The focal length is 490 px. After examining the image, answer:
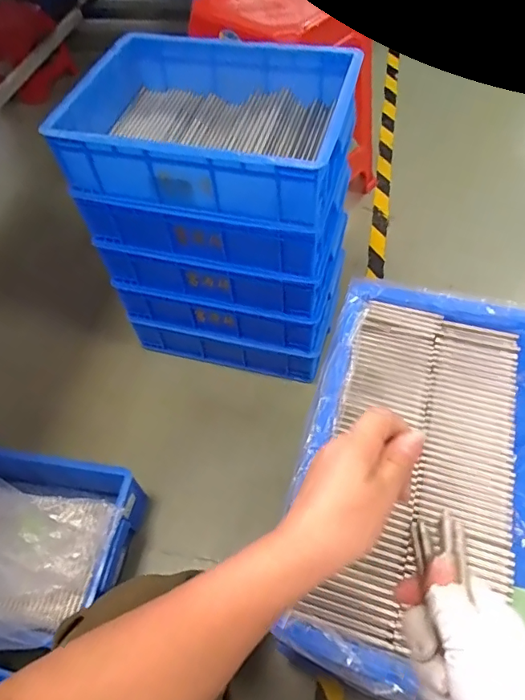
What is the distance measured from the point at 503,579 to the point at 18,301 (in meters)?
1.300

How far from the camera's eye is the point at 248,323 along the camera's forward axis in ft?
2.999

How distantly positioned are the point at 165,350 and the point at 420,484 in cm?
68.5

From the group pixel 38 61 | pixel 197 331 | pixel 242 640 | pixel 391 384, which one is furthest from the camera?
pixel 38 61

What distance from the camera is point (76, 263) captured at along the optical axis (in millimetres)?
1439

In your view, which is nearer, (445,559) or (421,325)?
(445,559)

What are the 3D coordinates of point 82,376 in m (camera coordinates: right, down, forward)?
(-0.445, 0.066, 1.206)

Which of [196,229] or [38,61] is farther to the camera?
[38,61]

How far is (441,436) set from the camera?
52.7 cm

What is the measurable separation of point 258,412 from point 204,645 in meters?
0.665

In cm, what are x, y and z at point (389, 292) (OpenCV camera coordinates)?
(15.8, -7.1, 60.6)

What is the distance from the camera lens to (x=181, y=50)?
2.807 feet

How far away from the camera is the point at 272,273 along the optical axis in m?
0.788

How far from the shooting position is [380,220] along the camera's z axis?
125.6 centimetres

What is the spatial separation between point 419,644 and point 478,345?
14.35 inches

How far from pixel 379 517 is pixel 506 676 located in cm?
10.8

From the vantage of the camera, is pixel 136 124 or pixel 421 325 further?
pixel 136 124

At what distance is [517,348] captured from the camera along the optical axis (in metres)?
0.571

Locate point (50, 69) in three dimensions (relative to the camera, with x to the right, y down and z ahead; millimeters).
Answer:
(-708, -936, 1628)

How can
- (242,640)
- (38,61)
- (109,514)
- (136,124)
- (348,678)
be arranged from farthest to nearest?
(38,61)
(136,124)
(109,514)
(348,678)
(242,640)

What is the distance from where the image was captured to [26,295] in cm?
134.3

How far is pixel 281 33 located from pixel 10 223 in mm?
803

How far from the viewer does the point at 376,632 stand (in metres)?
0.403
